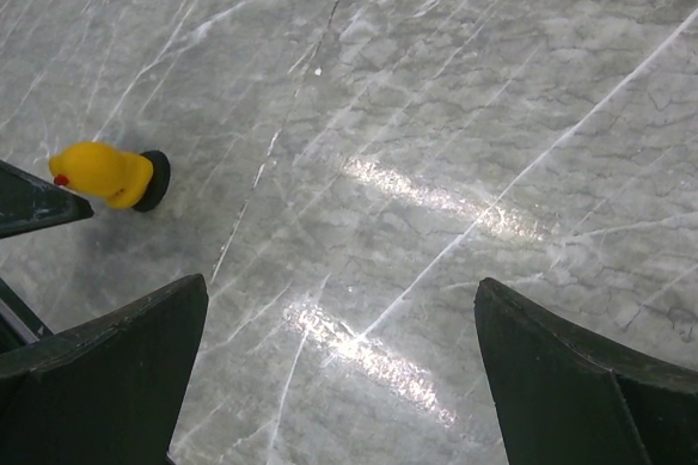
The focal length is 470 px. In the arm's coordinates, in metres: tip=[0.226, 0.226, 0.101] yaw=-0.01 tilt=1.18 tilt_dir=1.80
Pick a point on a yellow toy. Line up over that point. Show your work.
Yellow toy: pixel (130, 179)
Where the gripper would land: (436, 309)
Gap right in the picture ≈ -0.206 m
Gap up in the picture ≈ 0.093 m
Picture right, in the arm's axes = (cos(yaw), sin(yaw)) = (cos(-0.01), sin(-0.01)) = (1.000, -0.010)
Picture up, in the arm's axes = (-sin(yaw), cos(yaw)) = (0.010, 1.000)
Move = gap right × picture right + gap up × picture up = -0.206 × (1.000, -0.010) + 0.093 × (0.010, 1.000) = (-0.205, 0.095) m
New position = tip + move = (0.226, 0.226) + (-0.205, 0.095) = (0.021, 0.321) m
Distance to move = √((-0.205)² + 0.095²) = 0.226 m
Lined up before moving (within 0.02 m)? 0.226 ≥ 0.02, so no
